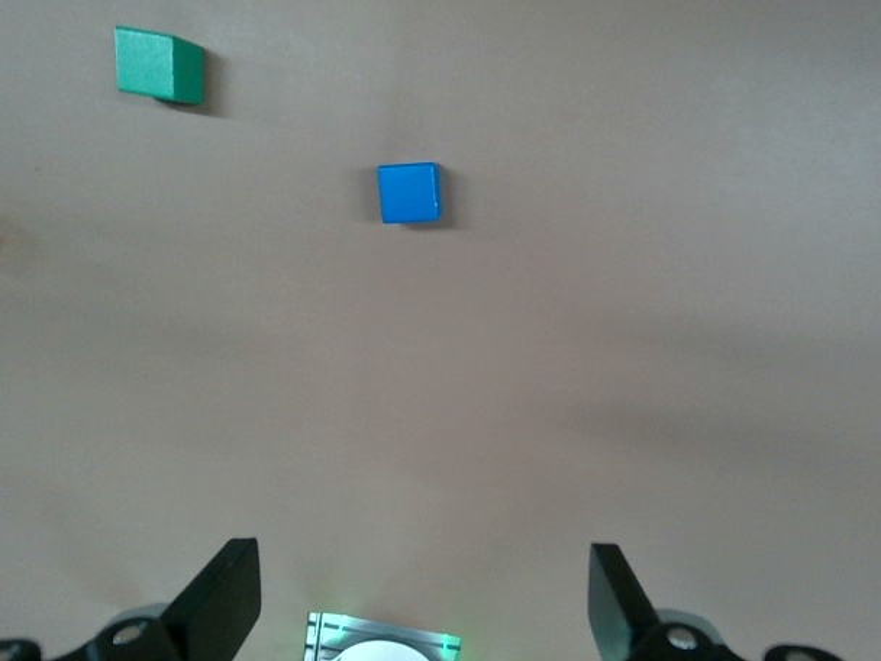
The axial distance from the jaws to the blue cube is 34.9 centimeters.
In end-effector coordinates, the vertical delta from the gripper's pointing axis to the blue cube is 15.8 centimeters up.
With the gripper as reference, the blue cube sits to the left.
